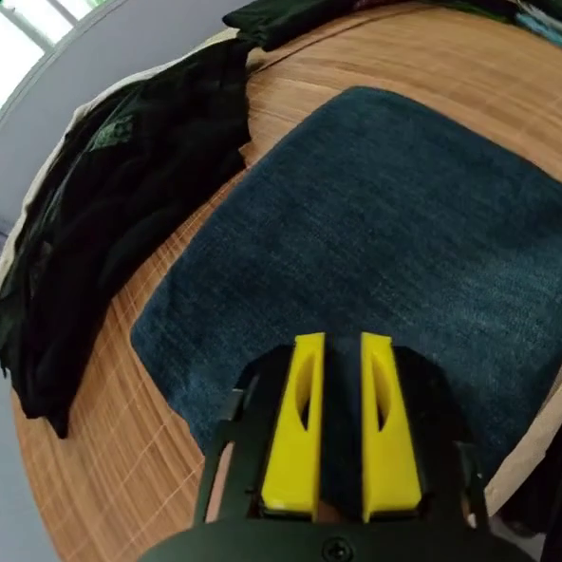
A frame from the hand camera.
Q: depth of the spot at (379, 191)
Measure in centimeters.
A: Approximately 24.1 cm.
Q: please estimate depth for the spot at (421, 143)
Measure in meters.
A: The spot at (421, 143) sits about 0.249 m away.
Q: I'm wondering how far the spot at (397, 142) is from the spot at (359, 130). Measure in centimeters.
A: About 4.6 cm apart.
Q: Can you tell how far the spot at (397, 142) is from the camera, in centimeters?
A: It's about 25.9 cm away.
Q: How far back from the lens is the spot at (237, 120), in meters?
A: I'd say 0.514 m.
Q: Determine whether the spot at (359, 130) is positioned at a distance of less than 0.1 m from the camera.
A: no
